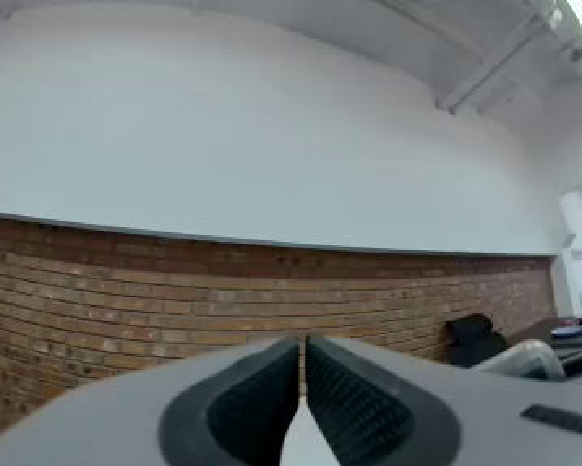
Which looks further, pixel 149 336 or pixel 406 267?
pixel 406 267

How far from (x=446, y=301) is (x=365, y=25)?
81.40 inches

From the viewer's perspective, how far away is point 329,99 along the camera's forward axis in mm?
1371

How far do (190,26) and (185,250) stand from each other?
1.44 metres

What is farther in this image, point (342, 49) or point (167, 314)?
point (342, 49)

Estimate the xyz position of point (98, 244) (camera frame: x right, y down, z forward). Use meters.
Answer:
(-0.829, 0.057, 0.904)

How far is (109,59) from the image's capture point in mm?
996

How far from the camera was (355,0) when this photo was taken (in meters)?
1.29

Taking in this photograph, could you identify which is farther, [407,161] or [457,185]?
[457,185]

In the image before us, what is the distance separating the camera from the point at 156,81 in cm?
104.5

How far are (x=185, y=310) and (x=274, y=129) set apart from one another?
3.099 feet

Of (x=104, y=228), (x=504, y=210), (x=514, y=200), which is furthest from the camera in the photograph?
(x=514, y=200)

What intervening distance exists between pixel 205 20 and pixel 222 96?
0.79 m

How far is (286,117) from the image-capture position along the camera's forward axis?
1.22 meters

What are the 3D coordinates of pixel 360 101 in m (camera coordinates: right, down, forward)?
(0.464, -0.877, 1.467)

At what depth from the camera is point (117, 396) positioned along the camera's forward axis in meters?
0.05

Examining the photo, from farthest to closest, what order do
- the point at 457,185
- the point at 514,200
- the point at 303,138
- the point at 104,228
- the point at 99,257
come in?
the point at 514,200
the point at 457,185
the point at 303,138
the point at 99,257
the point at 104,228

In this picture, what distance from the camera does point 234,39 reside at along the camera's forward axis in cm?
129.7

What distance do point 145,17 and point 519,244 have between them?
3390mm

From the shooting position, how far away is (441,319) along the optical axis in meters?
1.32

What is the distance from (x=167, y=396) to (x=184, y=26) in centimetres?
191.4

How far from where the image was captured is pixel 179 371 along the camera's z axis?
7.3cm

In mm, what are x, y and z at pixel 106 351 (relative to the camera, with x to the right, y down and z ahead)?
(-734, 479, 799)
